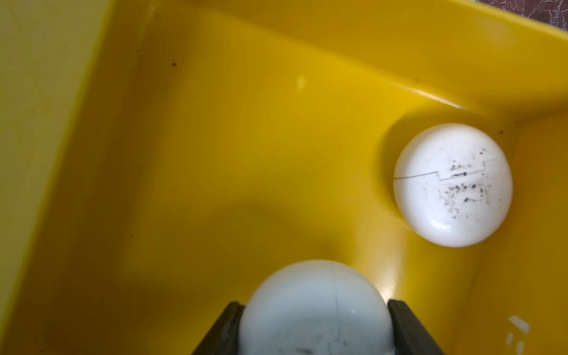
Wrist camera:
Assess if the spot at [78, 320] is at a larger distance from the camera than the spot at [345, 0].
A. No
B. Yes
B
Assess if the spot at [446, 255] is at a larger distance from the camera than the spot at [530, 216].
A. No
B. Yes
B
Assess if the spot at [452, 226] is at a larger distance from the camera than the spot at [403, 16].
A. No
B. Yes
B
Assess if the spot at [14, 111] is at a larger distance from the camera than the stowed white case at pixel [452, 184].
A. No
B. Yes
A
